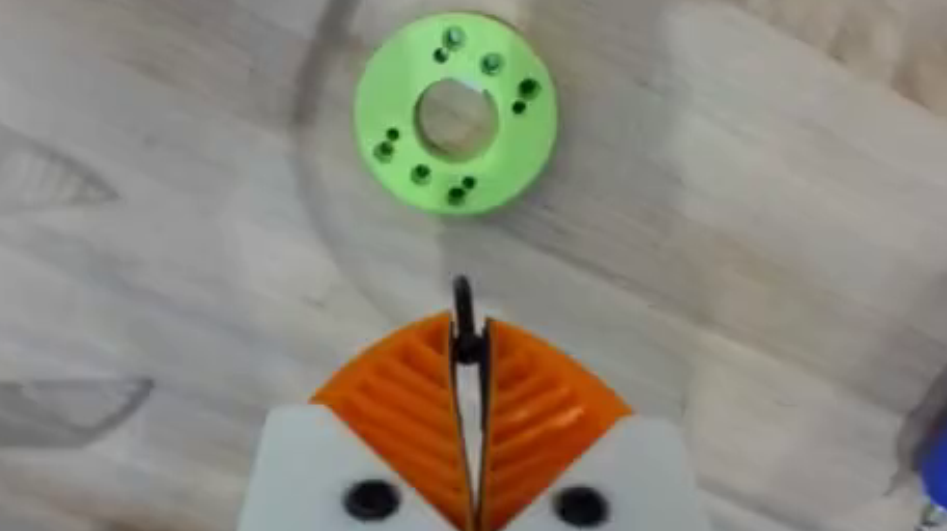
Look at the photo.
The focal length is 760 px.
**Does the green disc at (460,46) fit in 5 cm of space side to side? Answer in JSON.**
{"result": false}

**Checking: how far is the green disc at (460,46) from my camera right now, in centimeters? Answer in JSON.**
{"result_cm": 32}

